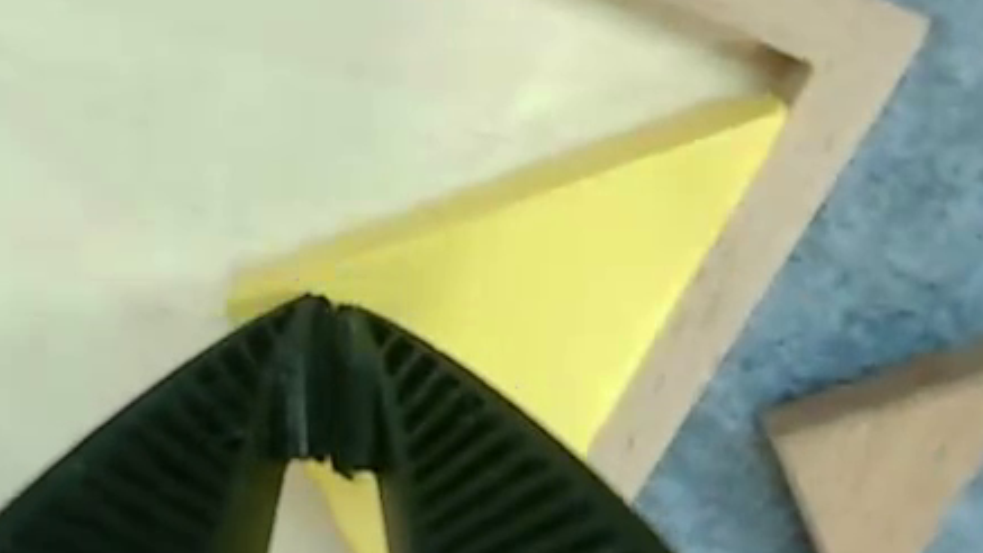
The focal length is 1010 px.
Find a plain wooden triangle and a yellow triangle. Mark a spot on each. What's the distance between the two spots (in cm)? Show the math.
Plain wooden triangle: pixel (878, 452), depth ≈ 12.6 cm
Yellow triangle: pixel (543, 277), depth ≈ 11.9 cm
Offset across the image ≈ 4.8 cm
Depth offset = 12.6 - 11.9 = 0.7 cm
Straight-line distance = √(offset across the image² + depth offset²) = √(4.8² + 0.7²) = 4.9 cm
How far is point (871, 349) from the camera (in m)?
0.13
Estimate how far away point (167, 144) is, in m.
0.12
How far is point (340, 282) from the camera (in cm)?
12.0
